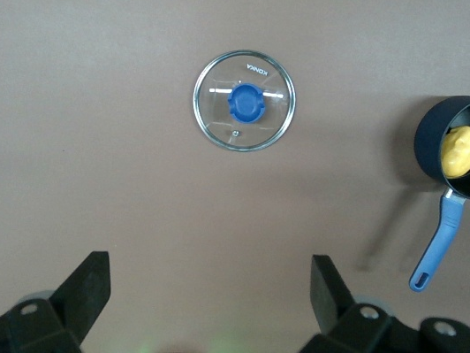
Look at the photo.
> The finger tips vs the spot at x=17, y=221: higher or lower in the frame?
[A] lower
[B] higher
[A] lower
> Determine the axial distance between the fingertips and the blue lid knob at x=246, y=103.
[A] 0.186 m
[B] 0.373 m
[B] 0.373 m
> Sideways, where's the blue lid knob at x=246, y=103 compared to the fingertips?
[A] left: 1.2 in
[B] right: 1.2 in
[B] right: 1.2 in
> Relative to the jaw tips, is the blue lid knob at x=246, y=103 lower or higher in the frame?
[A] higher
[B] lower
[A] higher
